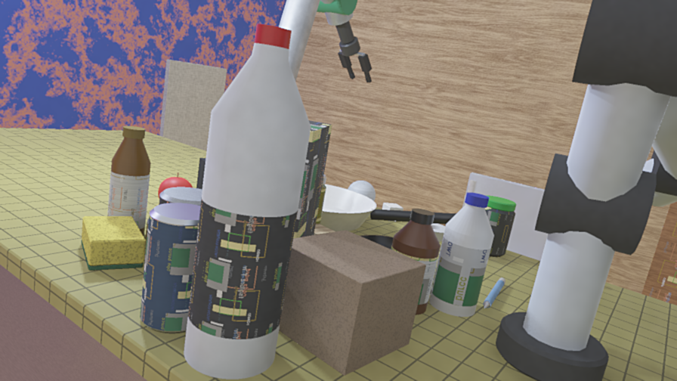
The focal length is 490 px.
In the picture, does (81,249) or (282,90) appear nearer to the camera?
(282,90)

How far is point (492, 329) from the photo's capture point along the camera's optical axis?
641mm

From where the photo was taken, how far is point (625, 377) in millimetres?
575

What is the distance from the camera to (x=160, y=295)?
488 millimetres

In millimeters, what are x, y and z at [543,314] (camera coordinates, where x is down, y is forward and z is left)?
(137, 547, -228)

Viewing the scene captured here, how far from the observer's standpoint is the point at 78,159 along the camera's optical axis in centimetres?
114.8

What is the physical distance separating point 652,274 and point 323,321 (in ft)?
5.084

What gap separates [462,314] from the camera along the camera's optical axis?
0.662 m

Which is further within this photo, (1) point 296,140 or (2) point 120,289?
(2) point 120,289

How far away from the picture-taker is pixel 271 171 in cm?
40.9

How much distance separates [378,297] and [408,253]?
0.149 metres

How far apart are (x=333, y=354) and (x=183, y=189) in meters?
0.261

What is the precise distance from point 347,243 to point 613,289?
1.934ft

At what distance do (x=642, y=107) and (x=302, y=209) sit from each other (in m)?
0.381

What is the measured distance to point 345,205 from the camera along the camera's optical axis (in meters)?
1.097

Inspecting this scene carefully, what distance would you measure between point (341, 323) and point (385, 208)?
2.057 feet

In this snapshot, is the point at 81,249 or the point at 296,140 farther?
the point at 81,249

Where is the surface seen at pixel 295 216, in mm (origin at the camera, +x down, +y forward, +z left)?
(24, 450, 39)

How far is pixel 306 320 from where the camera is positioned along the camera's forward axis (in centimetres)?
51.3

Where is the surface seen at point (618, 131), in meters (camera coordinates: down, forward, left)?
(-0.054, 0.452, -0.256)

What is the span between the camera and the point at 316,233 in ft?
2.537

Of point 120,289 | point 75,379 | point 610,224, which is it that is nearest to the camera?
point 610,224

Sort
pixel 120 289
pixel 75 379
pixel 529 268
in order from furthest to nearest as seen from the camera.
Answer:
pixel 75 379 → pixel 529 268 → pixel 120 289
